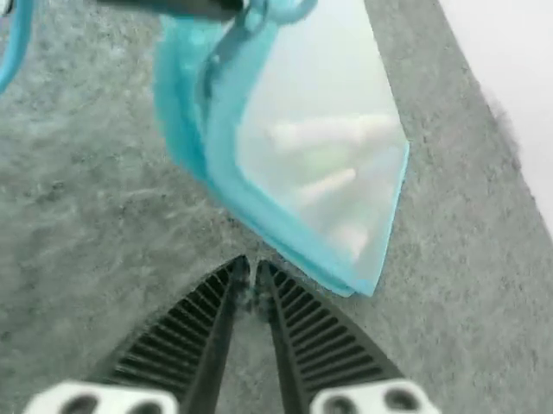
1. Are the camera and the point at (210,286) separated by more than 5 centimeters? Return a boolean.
true
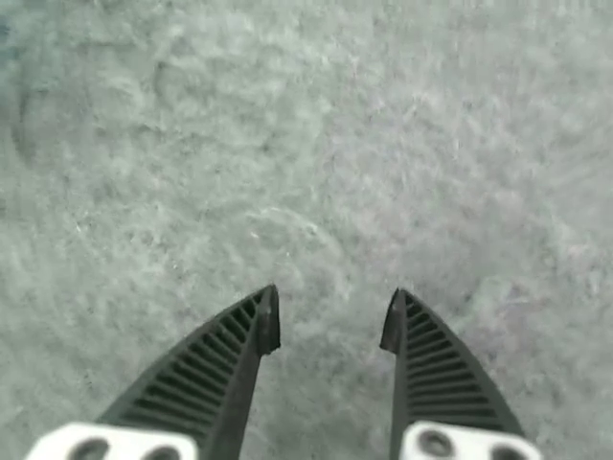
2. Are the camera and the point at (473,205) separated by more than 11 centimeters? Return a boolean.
true
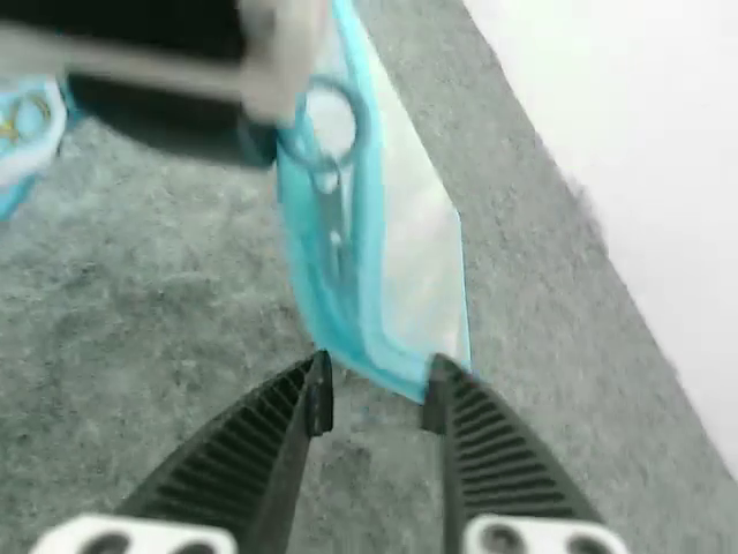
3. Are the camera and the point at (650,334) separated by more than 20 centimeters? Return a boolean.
true
